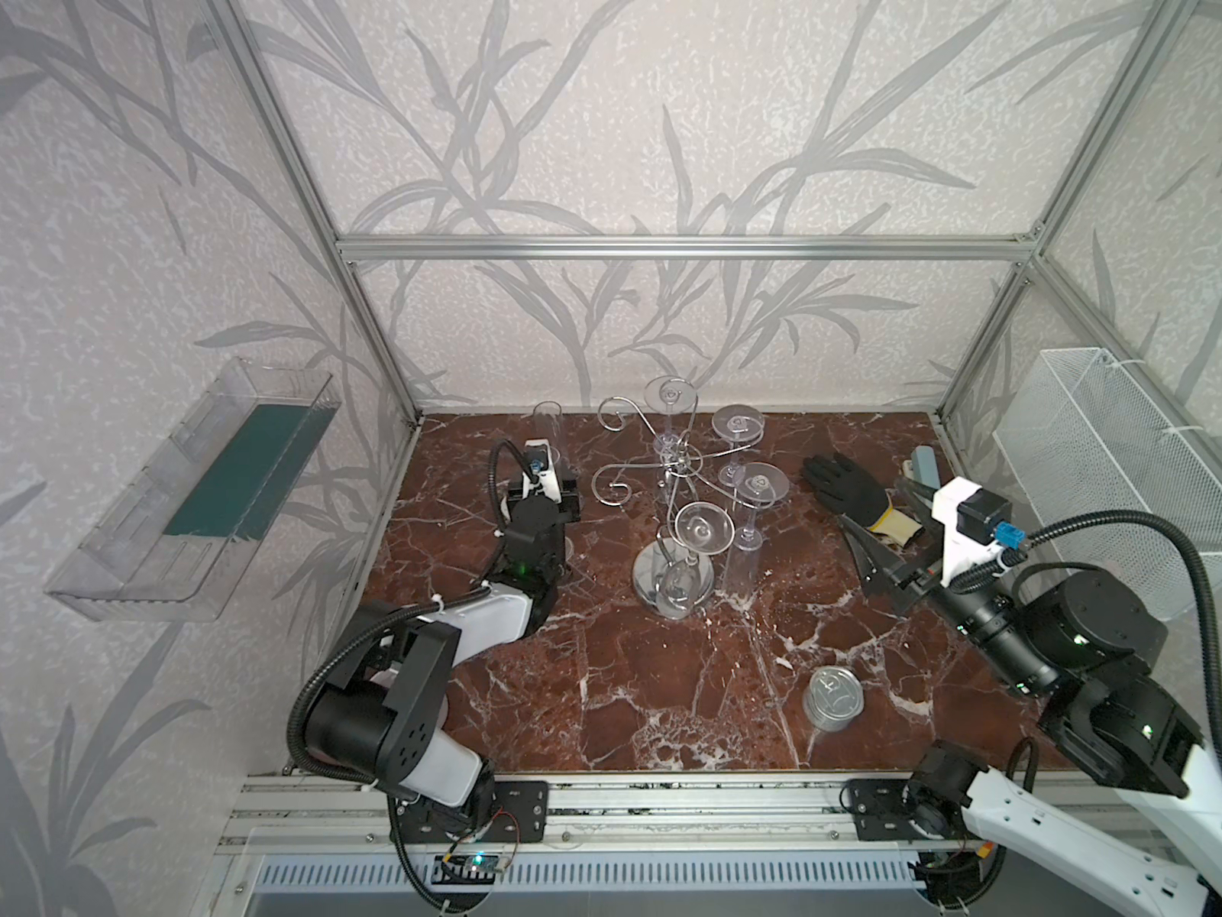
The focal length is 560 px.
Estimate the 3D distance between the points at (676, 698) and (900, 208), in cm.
87.5
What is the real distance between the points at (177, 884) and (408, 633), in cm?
50.0
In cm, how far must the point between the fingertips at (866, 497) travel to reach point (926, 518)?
6.5
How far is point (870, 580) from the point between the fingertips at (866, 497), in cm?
8.3
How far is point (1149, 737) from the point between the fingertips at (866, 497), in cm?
27.0
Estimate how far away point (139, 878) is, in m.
0.619
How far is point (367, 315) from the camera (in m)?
1.051
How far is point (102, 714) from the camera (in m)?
0.584
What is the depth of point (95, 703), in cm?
57.7
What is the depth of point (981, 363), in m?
1.146
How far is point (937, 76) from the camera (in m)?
0.799
